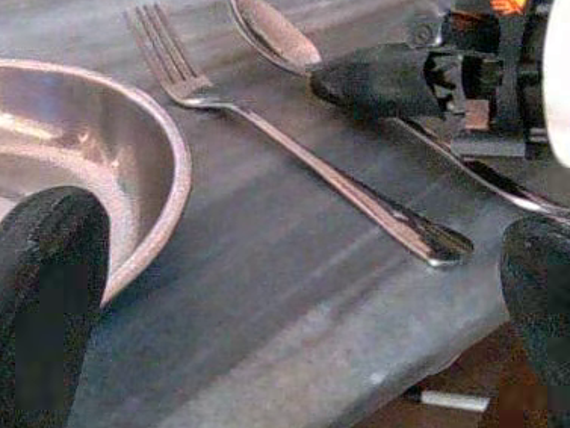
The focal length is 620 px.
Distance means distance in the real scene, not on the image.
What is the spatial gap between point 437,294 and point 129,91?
12.7 cm

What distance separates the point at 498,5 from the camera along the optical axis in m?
0.197

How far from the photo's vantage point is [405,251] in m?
0.203

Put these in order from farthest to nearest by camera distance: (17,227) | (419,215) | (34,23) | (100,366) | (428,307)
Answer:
(34,23) → (419,215) → (428,307) → (100,366) → (17,227)

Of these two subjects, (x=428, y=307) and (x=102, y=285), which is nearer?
(x=102, y=285)

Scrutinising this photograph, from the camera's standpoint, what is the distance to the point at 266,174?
0.232 meters

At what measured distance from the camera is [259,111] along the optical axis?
10.63 inches

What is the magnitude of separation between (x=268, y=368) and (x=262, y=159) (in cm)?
9.9

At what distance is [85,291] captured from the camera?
9.0 cm

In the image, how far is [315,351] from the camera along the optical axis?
0.554 ft

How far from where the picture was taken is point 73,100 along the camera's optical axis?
0.223 m

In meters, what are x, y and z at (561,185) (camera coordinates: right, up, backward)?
(0.105, 0.011, -0.237)

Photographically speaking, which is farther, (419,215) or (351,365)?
(419,215)

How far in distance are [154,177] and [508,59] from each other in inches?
4.72

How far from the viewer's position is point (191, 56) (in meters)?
0.312

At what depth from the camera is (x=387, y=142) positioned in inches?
10.04

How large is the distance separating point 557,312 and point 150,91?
22.6 cm

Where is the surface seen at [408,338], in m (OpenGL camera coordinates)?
(0.035, -0.035, -0.176)

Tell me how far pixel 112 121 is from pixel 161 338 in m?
0.090

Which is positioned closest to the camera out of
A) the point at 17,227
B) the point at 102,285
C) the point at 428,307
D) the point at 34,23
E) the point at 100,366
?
the point at 17,227

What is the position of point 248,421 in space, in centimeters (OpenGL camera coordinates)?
(-0.9, -5.0, -15.1)

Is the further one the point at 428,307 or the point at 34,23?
the point at 34,23

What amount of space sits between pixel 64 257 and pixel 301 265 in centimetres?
12.0
